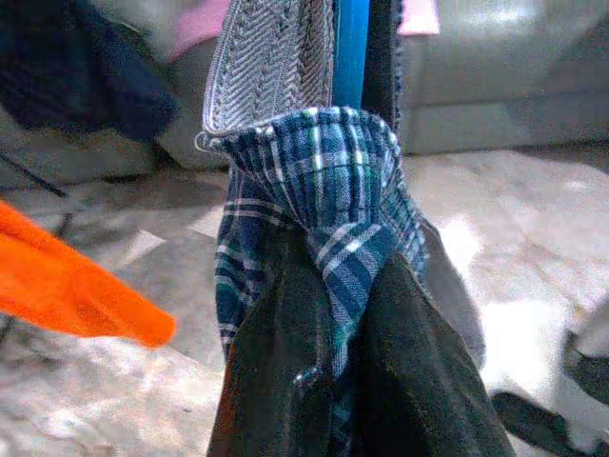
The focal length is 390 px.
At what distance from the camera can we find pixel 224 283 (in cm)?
11.3

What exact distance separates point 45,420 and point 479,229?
108.8 cm

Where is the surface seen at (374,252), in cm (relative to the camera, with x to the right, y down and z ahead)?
(1.2, 0.4, 6.7)

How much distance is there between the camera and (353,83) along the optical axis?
0.093 m

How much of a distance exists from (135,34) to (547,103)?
0.948m

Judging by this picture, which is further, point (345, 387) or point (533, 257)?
point (533, 257)

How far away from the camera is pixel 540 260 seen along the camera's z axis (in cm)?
89.1

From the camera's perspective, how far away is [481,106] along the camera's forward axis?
91.2cm

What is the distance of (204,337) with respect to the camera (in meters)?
0.887

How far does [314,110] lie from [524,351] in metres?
0.898

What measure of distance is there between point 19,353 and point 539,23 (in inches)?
55.33

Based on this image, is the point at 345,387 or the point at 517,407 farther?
the point at 517,407

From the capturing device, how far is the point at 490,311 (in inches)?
32.97

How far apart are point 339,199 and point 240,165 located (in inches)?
0.79

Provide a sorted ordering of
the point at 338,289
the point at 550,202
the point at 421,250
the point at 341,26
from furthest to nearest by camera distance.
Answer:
the point at 550,202 > the point at 421,250 > the point at 341,26 > the point at 338,289

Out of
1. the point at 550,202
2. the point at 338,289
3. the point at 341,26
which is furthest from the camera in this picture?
the point at 550,202

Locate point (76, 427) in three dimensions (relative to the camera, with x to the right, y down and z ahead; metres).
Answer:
(-0.491, 0.424, 0.814)

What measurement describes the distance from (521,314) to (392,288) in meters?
0.909

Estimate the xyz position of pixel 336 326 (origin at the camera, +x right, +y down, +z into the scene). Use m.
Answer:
(0.005, 0.016, 0.063)

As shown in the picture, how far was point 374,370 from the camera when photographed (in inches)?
2.31

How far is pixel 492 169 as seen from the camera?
105.9cm

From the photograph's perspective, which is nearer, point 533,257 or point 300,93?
point 300,93

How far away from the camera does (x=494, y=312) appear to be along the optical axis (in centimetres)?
83.6
